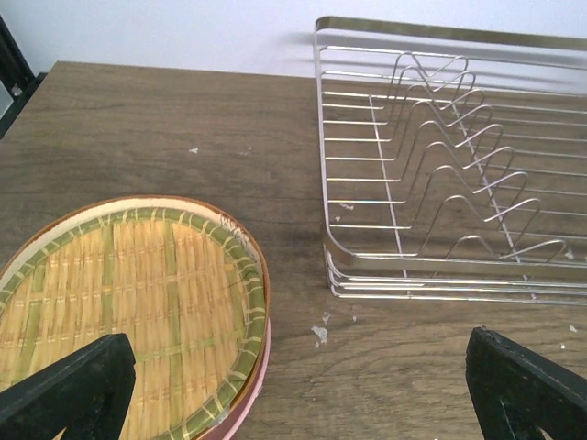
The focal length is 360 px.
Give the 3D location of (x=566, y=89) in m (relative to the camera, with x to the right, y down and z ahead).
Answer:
(0.408, -0.203, 0.538)

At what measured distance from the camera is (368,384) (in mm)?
275

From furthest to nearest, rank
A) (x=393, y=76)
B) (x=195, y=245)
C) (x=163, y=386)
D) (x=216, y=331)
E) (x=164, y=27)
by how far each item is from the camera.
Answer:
1. (x=393, y=76)
2. (x=164, y=27)
3. (x=195, y=245)
4. (x=216, y=331)
5. (x=163, y=386)

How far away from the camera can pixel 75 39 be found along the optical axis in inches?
18.34

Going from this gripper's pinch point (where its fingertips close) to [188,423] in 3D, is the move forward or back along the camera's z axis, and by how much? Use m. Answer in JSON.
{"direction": "forward", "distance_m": 0.110}

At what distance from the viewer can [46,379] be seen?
6.6 centimetres

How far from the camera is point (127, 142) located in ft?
1.337

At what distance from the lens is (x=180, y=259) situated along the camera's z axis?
0.278 metres

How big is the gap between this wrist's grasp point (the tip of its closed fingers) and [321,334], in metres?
0.209

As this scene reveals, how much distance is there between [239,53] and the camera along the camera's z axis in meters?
0.486

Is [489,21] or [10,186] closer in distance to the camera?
[10,186]

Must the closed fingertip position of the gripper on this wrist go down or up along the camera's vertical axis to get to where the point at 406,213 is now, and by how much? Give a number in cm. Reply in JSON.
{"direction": "up", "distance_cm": 4.5}

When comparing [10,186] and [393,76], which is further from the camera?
[393,76]

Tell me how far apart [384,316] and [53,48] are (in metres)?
0.534

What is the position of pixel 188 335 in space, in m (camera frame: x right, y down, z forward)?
(-0.075, 0.077, 0.245)

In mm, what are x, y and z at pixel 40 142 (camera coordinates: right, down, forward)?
(-287, -90, 397)

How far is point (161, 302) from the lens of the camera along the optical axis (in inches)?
10.23

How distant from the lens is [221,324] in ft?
0.817

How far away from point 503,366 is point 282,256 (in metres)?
0.265

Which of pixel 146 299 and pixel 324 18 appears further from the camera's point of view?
pixel 324 18

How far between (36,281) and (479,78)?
1.916ft

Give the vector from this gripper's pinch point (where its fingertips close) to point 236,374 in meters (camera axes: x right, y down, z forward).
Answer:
(-0.039, 0.060, 0.129)

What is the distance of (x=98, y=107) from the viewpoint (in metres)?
0.439

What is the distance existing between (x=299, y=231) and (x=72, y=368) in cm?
28.8

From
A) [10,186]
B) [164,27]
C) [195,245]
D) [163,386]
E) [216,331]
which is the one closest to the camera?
[163,386]

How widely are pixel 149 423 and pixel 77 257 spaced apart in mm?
135

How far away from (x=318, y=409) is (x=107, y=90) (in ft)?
1.478
